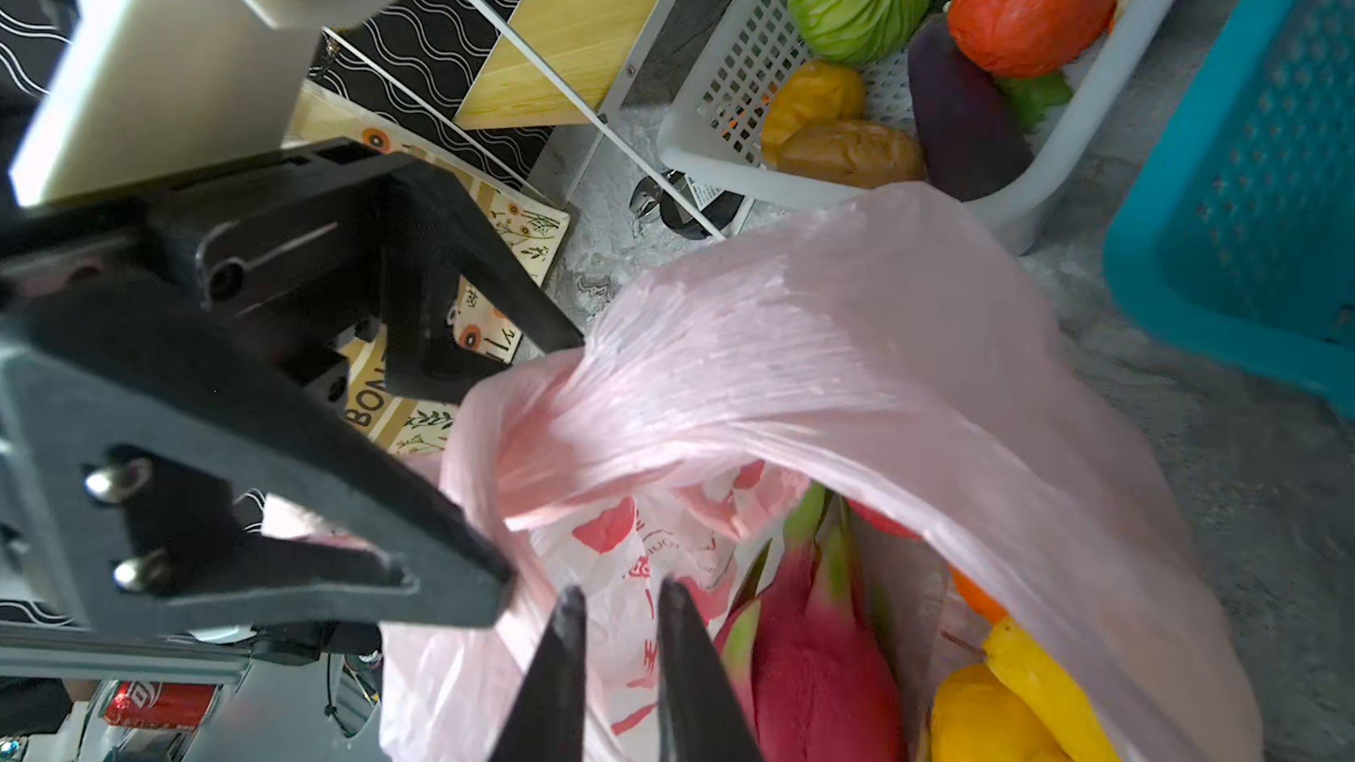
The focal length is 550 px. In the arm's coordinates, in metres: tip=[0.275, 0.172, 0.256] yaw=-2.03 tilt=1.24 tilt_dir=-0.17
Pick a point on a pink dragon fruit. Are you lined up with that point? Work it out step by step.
Pink dragon fruit: pixel (815, 675)
Where the gripper would land if lowered vertically: (938, 694)
Error right in the picture ≈ -0.039 m
Error up in the picture ≈ 0.006 m
Picture right, in the arm's axes = (cos(yaw), sin(yaw)) = (cos(-2.03), sin(-2.03)) = (-0.443, -0.896)
Picture up, in the arm's axes = (-sin(yaw), cos(yaw)) = (0.896, -0.443)
Move = error right × picture right + error up × picture up = -0.039 × (-0.443, -0.896) + 0.006 × (0.896, -0.443) = (0.023, 0.032) m
Target = tip + move = (0.275, 0.172) + (0.023, 0.032) = (0.298, 0.204) m
Length of the move = √(0.023² + 0.032²) = 0.039 m
Lined up (within 0.02 m)? 0.039 ≥ 0.02, so no
